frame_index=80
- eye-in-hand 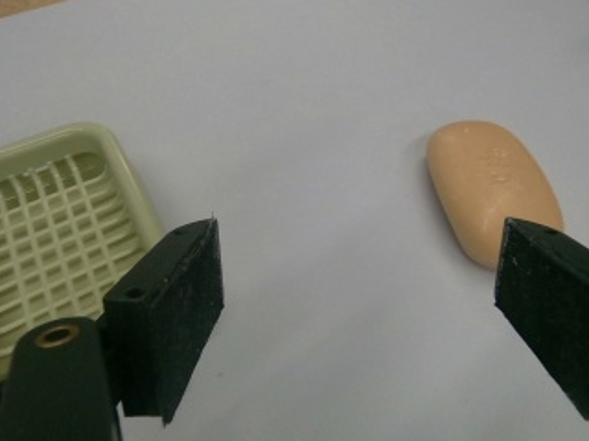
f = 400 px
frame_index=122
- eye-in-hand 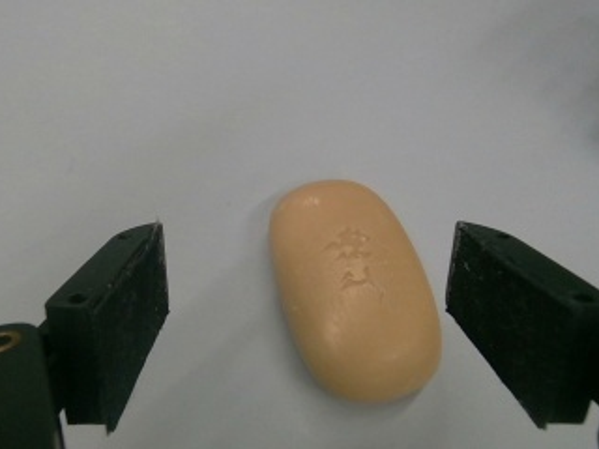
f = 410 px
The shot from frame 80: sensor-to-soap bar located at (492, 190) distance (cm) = 18.6
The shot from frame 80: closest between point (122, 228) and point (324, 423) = point (324, 423)
